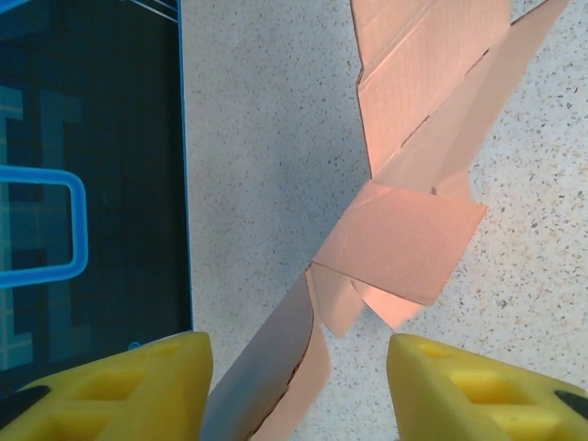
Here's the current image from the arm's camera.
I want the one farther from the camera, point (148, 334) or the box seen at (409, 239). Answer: point (148, 334)
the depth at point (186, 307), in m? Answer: about 0.568 metres
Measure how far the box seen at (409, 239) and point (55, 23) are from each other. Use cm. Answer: about 52.6 centimetres
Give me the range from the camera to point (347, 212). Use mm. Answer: about 126 millimetres
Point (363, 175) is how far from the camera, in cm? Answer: about 38.4 centimetres
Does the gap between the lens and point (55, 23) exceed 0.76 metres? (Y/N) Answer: N
